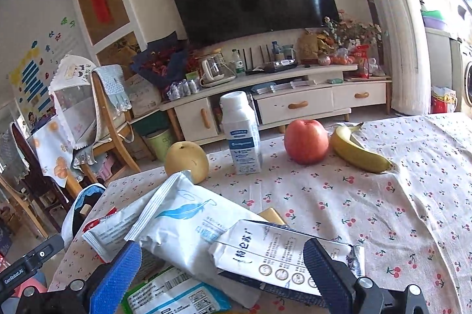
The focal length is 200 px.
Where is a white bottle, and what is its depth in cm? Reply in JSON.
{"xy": [239, 120], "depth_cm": 28.8}
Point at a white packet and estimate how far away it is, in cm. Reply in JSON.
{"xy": [183, 208], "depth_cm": 19.3}
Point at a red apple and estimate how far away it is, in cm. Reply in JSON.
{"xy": [306, 141], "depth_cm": 29.0}
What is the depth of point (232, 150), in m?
0.325
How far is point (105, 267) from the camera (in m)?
0.076
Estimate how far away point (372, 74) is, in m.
1.024
